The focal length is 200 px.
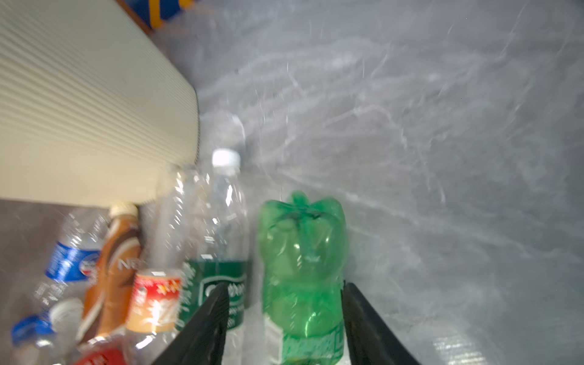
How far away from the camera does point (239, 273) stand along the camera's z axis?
20.1cm

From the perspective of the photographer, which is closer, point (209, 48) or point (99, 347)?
point (99, 347)

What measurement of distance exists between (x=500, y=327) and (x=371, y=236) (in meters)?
0.105

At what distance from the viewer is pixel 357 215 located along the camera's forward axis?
0.213 metres

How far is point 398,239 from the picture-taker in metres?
0.194

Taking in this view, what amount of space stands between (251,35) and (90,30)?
0.226m

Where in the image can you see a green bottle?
(304, 246)

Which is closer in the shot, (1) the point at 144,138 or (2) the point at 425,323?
(2) the point at 425,323

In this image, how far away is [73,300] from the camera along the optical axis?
0.270 m

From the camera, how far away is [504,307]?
0.158 m

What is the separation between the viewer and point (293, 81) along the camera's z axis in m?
0.291

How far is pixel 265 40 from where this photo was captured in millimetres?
334

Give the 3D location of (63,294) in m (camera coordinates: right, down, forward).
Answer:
(-0.290, 0.144, 0.268)

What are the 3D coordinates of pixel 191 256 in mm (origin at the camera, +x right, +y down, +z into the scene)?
(-89, 71, 195)

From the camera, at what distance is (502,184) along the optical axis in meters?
0.180

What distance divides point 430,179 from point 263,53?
0.943 feet

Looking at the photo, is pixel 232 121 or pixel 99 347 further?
pixel 232 121

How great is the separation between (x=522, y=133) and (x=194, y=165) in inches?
14.60
